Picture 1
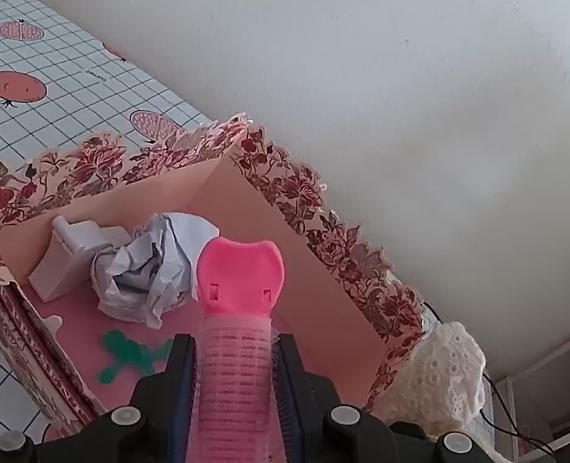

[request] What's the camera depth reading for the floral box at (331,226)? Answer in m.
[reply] 0.307
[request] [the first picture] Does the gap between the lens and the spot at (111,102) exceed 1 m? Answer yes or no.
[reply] no
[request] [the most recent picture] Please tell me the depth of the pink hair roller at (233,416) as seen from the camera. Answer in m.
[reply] 0.095
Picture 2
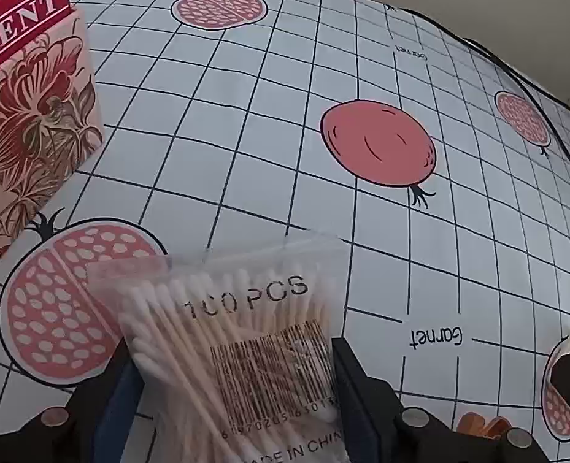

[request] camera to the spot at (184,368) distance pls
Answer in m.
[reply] 0.098
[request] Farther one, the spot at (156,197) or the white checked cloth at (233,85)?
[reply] white checked cloth at (233,85)
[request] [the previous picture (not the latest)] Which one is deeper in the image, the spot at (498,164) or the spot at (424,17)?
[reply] spot at (498,164)
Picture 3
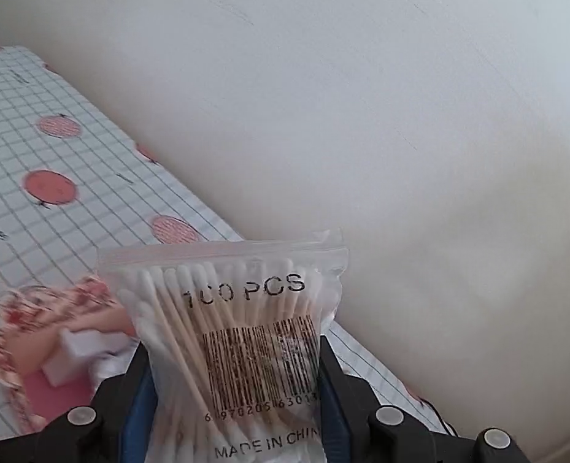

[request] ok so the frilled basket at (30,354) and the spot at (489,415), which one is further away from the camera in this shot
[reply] spot at (489,415)
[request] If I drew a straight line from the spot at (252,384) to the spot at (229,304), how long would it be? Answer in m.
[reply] 0.025
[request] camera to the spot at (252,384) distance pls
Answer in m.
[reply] 0.101
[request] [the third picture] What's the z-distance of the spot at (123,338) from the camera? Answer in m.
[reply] 0.296
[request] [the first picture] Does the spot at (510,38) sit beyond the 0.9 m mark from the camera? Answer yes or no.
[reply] no
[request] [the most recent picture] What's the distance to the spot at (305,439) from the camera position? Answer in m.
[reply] 0.097
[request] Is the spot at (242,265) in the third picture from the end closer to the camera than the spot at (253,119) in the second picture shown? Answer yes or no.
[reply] yes
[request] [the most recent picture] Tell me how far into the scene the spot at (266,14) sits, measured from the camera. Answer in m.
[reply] 0.496
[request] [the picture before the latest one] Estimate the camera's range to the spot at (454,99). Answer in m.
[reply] 0.244
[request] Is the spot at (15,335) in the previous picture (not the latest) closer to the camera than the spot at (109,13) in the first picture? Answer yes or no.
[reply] yes
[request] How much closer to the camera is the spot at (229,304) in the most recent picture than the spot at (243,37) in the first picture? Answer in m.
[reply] 0.375
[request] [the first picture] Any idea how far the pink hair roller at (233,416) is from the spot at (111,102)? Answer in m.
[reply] 0.409
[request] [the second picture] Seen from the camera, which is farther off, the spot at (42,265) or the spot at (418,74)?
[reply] spot at (418,74)
